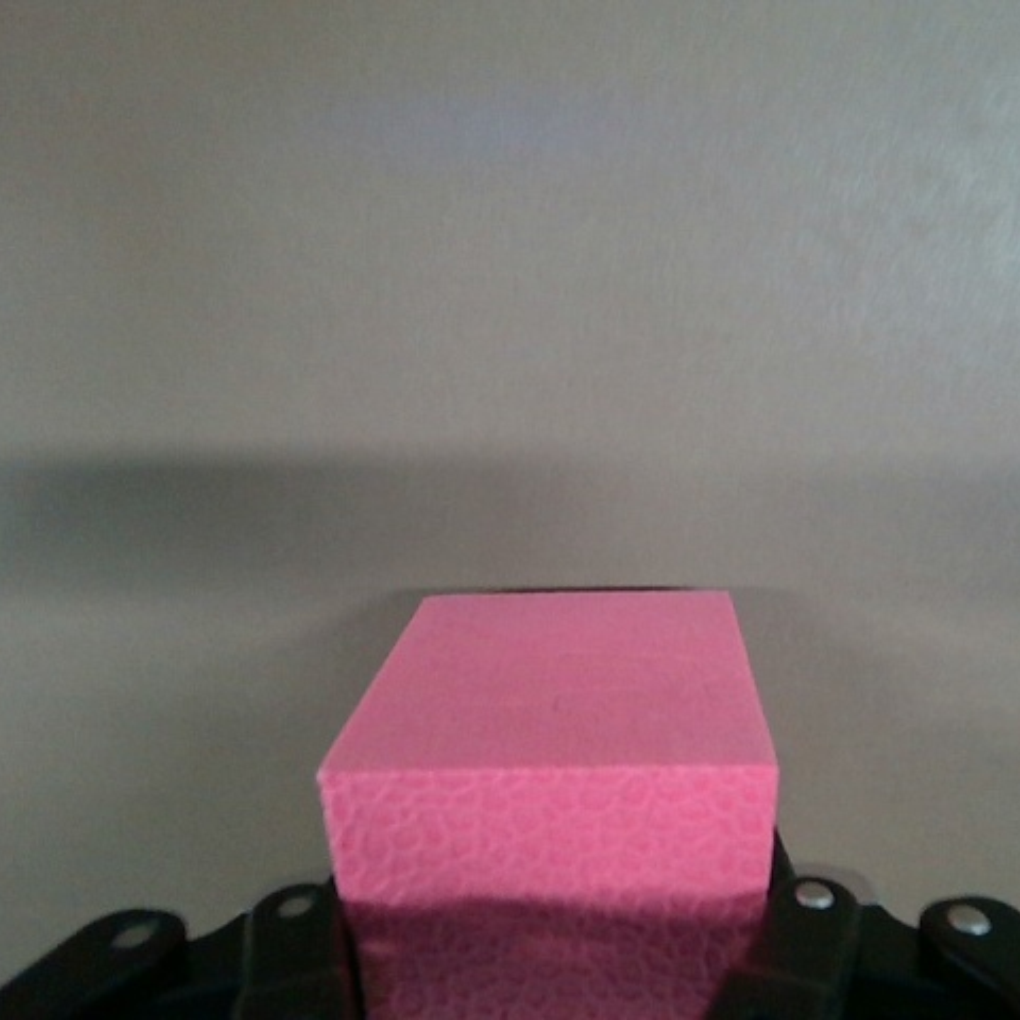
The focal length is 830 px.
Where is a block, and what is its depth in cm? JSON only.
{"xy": [549, 780], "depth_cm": 10.4}
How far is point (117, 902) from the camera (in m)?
0.187
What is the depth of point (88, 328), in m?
0.166
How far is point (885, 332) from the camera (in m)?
0.167
